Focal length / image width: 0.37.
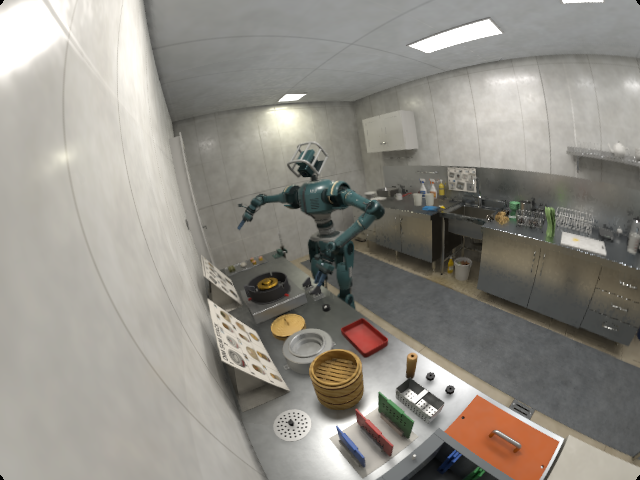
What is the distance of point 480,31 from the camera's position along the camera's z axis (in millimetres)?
1042

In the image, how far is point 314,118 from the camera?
11.601 feet

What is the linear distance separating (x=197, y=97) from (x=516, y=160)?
11.534 ft

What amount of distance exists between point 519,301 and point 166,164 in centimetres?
302.7

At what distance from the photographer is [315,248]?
1807 millimetres

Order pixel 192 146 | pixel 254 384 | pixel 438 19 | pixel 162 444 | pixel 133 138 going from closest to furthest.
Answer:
pixel 162 444, pixel 133 138, pixel 254 384, pixel 438 19, pixel 192 146

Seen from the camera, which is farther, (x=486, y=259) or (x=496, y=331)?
(x=486, y=259)

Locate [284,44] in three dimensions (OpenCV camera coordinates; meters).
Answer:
(-0.270, -1.488, 1.380)

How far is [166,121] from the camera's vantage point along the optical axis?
66.75 inches

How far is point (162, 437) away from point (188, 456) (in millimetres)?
62

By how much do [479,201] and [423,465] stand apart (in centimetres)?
275.2

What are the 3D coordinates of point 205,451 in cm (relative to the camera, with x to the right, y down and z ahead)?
(-18.5, 34.2, 24.6)

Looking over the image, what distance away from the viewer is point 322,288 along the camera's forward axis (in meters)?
1.394

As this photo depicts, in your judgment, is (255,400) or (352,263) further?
(352,263)

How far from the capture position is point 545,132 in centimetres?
145.9

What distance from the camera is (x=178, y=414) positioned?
0.813 ft

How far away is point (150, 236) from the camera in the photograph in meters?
0.518

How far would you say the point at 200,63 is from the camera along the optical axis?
1.317 m

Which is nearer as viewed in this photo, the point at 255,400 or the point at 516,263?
the point at 255,400

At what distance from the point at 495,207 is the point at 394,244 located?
1405mm

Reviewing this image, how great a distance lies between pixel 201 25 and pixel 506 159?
299.5 centimetres

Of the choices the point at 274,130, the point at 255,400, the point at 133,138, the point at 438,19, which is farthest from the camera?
the point at 274,130

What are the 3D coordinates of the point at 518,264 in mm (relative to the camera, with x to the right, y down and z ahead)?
(1736, 214, 1578)
